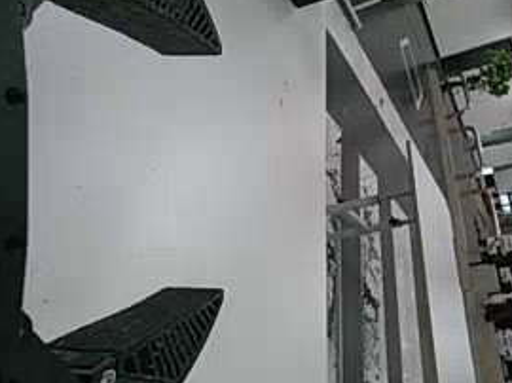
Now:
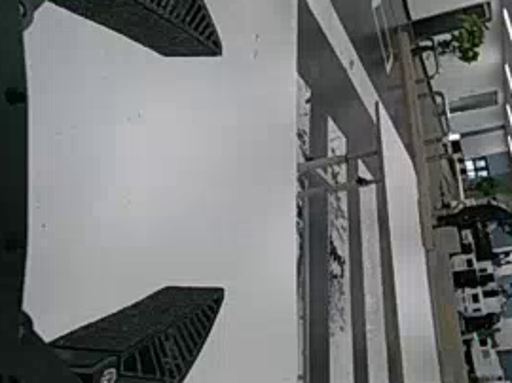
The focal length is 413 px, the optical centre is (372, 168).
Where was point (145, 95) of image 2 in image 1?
[164, 150]
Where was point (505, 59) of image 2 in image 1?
out of view
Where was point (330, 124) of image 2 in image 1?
[362, 163]
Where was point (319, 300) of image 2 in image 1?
[353, 347]
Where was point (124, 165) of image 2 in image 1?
[138, 227]
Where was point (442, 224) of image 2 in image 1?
[479, 262]
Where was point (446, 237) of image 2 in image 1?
[484, 276]
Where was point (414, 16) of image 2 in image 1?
[442, 53]
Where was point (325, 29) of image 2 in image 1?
[354, 68]
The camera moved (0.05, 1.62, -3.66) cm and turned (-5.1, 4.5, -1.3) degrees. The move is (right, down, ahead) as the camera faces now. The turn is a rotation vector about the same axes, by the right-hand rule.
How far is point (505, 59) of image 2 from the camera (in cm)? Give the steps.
In image 1: out of view, so can't triangulate
Estimated depth ≈ 1065.1 cm
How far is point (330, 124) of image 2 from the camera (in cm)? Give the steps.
In image 1: (362, 163)
Lens distortion: small
With the camera's turn undone = (362, 163) rotated by (5.1, -4.5, 1.3) degrees = (330, 125)
Shift in y = 125 − 124 = 1 px, too small to triangulate
Estimated depth ≈ 327.8 cm
